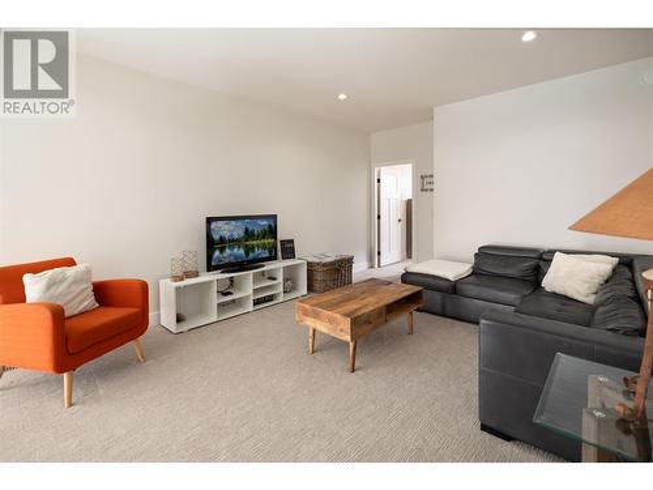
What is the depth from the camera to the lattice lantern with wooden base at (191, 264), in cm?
372.9
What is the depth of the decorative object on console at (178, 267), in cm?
346.1
